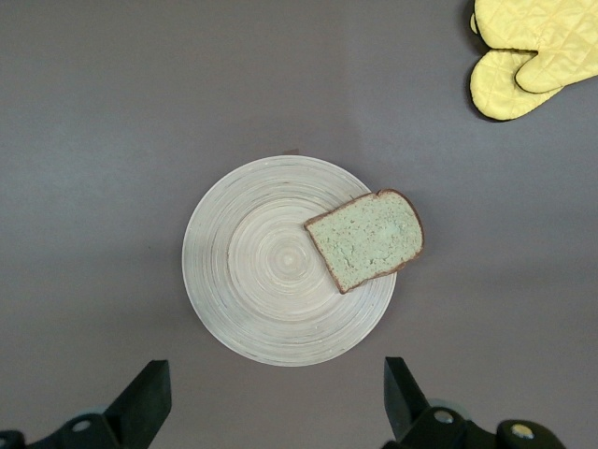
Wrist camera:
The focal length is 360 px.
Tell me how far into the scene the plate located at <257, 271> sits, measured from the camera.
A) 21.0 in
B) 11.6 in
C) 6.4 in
A) 21.0 in
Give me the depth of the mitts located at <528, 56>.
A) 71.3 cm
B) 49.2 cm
B) 49.2 cm
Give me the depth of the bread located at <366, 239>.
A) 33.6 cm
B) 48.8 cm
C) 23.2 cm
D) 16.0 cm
B) 48.8 cm
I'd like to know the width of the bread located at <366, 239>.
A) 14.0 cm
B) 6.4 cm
A) 14.0 cm
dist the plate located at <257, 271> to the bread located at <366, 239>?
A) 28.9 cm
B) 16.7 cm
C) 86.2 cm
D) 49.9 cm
B) 16.7 cm
